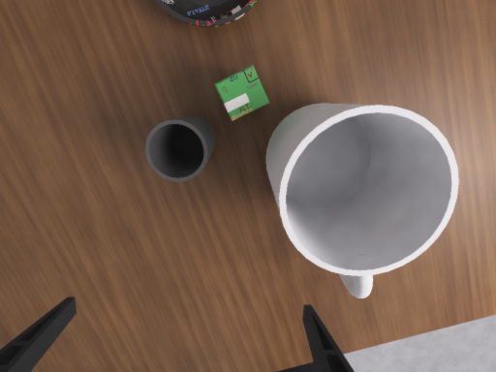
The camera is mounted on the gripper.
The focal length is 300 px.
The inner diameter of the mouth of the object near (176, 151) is 0.031 m.
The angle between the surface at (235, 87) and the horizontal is 0 deg.
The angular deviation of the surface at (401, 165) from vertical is 0 deg.
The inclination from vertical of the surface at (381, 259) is 0 deg.
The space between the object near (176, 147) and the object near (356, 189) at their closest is 0.038 m.
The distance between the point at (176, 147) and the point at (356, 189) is 0.142 m.
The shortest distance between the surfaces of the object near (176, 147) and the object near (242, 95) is 0.018 m.
